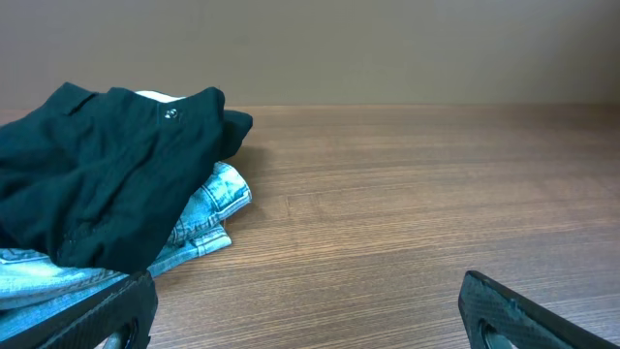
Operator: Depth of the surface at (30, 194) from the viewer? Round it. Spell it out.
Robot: Twenty-four centimetres
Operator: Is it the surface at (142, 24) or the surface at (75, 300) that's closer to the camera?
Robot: The surface at (75, 300)
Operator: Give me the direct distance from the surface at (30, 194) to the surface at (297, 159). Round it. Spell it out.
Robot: Thirty centimetres
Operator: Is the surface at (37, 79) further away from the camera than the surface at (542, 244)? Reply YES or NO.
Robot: YES
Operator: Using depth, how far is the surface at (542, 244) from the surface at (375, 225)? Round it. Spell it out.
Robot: Nineteen centimetres
